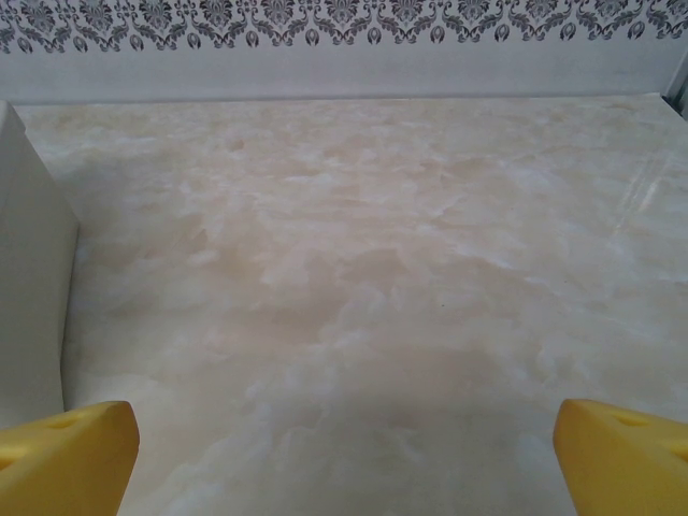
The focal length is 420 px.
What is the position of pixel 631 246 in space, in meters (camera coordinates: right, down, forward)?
(0.169, -0.009, 0.247)

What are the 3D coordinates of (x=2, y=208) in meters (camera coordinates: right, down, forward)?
(-0.148, -0.024, 0.182)

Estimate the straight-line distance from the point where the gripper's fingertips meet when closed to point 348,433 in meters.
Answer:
0.092

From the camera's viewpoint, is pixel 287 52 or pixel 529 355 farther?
pixel 287 52

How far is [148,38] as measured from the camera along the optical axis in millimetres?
417

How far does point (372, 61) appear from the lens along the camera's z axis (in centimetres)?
41.8

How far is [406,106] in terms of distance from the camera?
383 millimetres

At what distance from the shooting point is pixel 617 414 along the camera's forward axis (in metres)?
0.081

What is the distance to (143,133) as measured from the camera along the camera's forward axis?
0.371 m

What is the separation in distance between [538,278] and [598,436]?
0.166 meters

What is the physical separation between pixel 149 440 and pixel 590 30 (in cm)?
47.2

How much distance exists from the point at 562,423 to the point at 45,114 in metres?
0.497

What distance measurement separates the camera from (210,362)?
20.5 centimetres

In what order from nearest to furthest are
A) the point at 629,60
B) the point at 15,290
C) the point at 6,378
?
the point at 6,378 < the point at 15,290 < the point at 629,60

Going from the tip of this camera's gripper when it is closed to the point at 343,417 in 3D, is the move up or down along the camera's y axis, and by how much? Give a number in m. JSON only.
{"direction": "down", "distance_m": 0.032}

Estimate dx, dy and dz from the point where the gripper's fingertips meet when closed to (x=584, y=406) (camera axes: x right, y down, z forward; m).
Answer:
(0.048, -0.006, -0.009)

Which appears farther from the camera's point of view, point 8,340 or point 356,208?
point 356,208

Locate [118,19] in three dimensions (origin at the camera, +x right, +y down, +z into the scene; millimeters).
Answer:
(-220, -237, 408)

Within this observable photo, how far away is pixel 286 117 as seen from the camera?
378mm

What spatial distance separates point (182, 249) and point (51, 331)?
0.085 metres

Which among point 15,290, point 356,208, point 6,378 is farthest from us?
point 356,208

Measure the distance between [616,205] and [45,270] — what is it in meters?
0.336

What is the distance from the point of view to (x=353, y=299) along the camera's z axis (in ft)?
0.751

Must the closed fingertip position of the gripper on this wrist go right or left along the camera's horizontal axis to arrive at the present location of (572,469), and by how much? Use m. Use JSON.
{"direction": "right", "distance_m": 0.048}

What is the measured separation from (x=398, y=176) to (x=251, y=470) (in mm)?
214

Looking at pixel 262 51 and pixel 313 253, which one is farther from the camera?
pixel 262 51

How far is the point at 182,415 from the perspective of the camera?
187 mm
